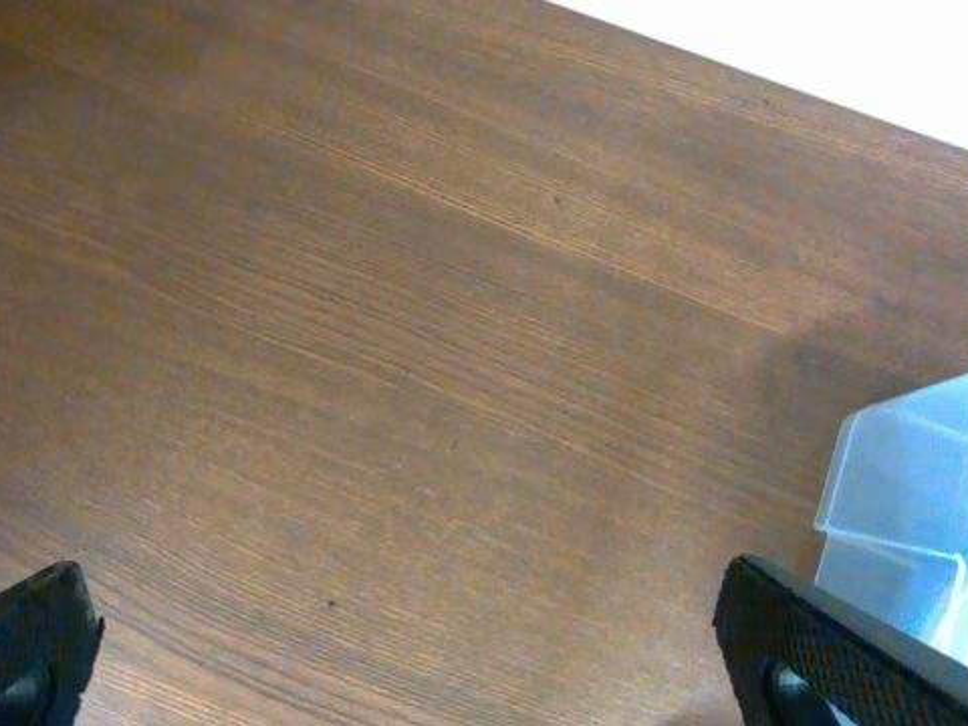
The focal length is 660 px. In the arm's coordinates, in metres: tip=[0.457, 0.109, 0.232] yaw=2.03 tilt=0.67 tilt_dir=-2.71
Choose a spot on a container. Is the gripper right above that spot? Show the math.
Container: at (902, 545)
Spot straight below the gripper: (399, 533)
Error right in the image ~ 0.251 m
Error up in the image ~ -0.005 m
Image right, in the arm's axes = (cos(yaw), sin(yaw)) = (cos(2.03), sin(2.03)) = (-0.443, 0.896)
Image up, in the arm's axes = (-sin(yaw), cos(yaw)) = (-0.896, -0.443)
Move = error right * image right + error up * image up = 0.251 * (-0.443, 0.896) + (-0.005) * (-0.896, -0.443) = (-0.107, 0.227) m
Goal = tip + move = (0.457, 0.109) + (-0.107, 0.227) = (0.350, 0.336) m
Length of the move = sqrt((-0.107)**2 + 0.227**2) = 0.251 m
Lined up (within 0.02 m)? 0.251 >= 0.02, so no
